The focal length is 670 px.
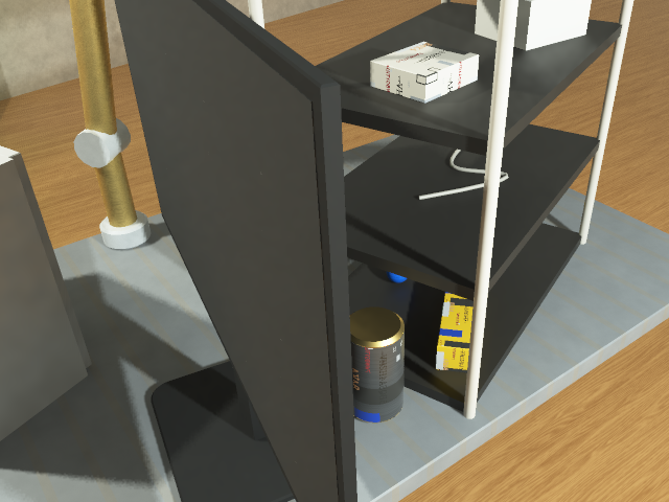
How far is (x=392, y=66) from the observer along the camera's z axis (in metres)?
0.663

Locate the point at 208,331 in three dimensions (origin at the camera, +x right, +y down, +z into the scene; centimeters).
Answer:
(-17.0, 10.8, 90.7)

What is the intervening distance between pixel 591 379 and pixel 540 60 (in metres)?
1.117

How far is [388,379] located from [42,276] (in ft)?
1.304

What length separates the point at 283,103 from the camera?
11.36 inches

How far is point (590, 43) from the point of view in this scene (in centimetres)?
79.1

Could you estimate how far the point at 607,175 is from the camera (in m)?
2.517

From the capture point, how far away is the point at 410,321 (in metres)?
0.880

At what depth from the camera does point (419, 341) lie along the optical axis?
84.6cm

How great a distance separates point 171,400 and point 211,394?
46 millimetres

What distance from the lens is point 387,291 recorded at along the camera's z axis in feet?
3.073

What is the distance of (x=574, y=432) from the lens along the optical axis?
4.934ft

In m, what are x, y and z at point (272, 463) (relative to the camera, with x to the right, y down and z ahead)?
(-0.066, 0.225, 0.706)

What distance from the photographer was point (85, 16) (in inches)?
34.89

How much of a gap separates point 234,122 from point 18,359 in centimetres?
51.2

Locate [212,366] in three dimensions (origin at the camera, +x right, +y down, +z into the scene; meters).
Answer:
(-0.151, 0.144, 0.834)

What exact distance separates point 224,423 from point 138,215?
0.470 m
